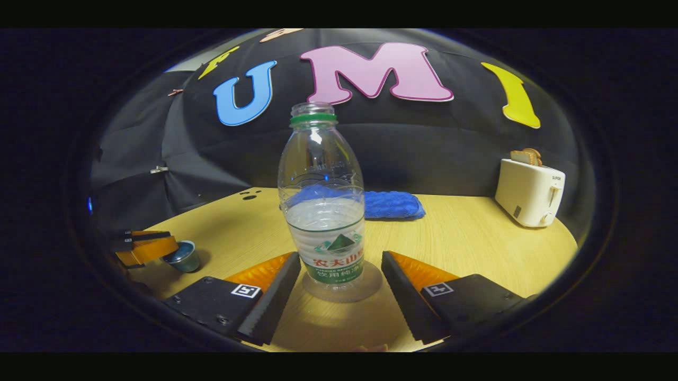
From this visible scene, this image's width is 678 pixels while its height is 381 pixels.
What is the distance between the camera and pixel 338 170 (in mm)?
119

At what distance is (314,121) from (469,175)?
1.788 ft

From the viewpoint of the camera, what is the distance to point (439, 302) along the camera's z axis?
61 millimetres

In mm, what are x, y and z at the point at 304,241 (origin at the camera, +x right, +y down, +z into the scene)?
(-25, 31, 137)

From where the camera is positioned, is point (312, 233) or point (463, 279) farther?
point (312, 233)

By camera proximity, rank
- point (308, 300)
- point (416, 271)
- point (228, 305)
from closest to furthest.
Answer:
point (228, 305) < point (416, 271) < point (308, 300)

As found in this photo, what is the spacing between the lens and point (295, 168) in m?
0.118

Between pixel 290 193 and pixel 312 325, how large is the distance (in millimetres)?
144

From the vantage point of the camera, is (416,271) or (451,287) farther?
(416,271)

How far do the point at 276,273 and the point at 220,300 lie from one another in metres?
0.052

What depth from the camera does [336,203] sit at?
12.5cm

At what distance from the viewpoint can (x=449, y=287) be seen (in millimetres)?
72

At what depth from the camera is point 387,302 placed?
15.3cm

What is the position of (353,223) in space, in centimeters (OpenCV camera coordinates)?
(1.5, 1.4, 13.5)

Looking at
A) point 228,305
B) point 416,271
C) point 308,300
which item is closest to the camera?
point 228,305

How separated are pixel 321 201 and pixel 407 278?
85 millimetres

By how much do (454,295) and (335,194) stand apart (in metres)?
0.106

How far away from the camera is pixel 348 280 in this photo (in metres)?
0.162

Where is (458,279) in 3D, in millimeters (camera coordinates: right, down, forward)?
(76, 50, 77)

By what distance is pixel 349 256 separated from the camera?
146 mm

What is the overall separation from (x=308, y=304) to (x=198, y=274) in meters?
0.191

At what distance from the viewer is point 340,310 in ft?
0.494

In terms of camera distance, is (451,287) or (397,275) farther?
(397,275)
